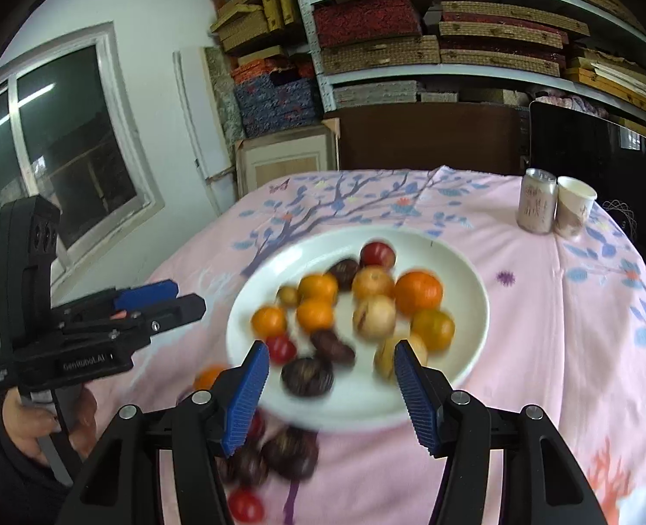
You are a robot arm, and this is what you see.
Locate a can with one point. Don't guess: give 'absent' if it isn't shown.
(538, 208)

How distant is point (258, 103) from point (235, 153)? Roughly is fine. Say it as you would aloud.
Thirty-three centimetres

